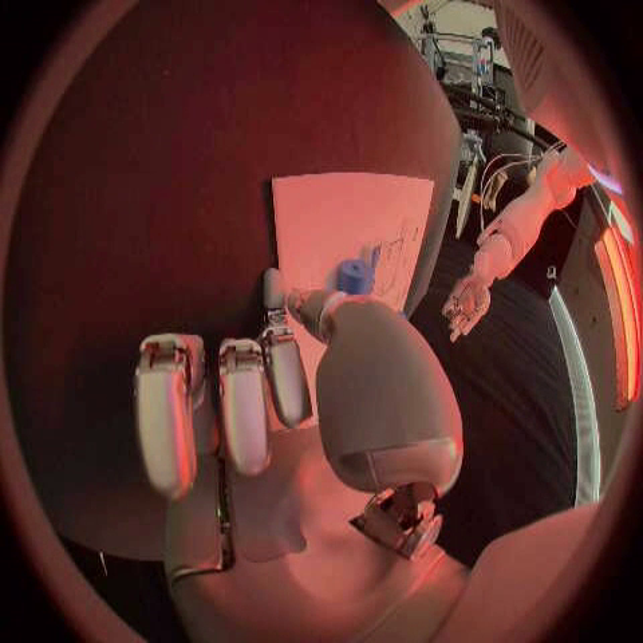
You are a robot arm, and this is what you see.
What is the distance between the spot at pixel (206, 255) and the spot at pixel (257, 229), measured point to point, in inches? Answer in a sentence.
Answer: As the crow flies, the spot at pixel (206, 255) to the spot at pixel (257, 229) is 1.4 inches.
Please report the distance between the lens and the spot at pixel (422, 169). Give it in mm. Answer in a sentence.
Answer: The spot at pixel (422, 169) appears at a camera distance of 235 millimeters.
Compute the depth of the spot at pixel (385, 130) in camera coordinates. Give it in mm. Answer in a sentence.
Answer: The depth of the spot at pixel (385, 130) is 145 millimeters.
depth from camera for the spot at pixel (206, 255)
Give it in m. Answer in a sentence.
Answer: The camera sees the spot at pixel (206, 255) at a depth of 0.090 meters.
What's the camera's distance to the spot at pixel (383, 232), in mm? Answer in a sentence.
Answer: The depth of the spot at pixel (383, 232) is 207 millimeters.
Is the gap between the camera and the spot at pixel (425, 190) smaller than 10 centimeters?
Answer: No.
